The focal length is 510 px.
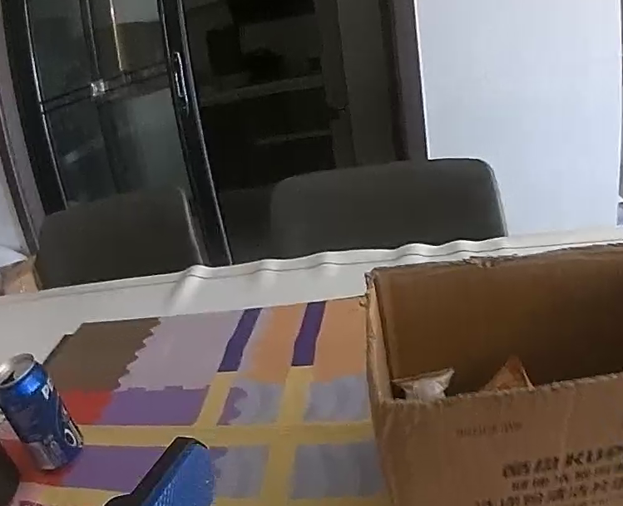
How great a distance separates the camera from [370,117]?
5.312 ft

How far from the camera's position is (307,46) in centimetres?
293.6

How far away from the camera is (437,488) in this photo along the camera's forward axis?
26.2 centimetres

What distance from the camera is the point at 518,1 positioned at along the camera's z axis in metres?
1.209

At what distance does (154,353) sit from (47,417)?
0.200m

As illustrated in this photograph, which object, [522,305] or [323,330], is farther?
[323,330]

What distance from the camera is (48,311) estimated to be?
81.6cm

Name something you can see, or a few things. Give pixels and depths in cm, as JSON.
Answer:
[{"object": "cardboard box", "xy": [561, 446], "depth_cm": 24.0}, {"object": "patchwork cloth", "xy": [280, 422], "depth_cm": 46.0}, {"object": "blue drink can", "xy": [37, 413], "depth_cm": 41.9}, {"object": "orange-brown snack packet", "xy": [509, 374], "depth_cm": 35.6}]

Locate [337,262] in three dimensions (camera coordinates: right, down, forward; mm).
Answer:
(38, 13, 752)

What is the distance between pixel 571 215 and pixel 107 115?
5.311 feet

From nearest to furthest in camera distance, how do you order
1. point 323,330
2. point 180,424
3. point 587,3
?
point 180,424 < point 323,330 < point 587,3

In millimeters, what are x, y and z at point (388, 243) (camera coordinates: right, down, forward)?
(118, -16, 784)

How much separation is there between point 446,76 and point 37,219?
62.45 inches

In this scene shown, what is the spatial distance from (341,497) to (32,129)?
1.891m

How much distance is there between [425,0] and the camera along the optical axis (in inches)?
49.43

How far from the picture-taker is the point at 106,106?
5.552ft

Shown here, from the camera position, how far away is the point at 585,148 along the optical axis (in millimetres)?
1351

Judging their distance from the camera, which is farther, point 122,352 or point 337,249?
point 337,249
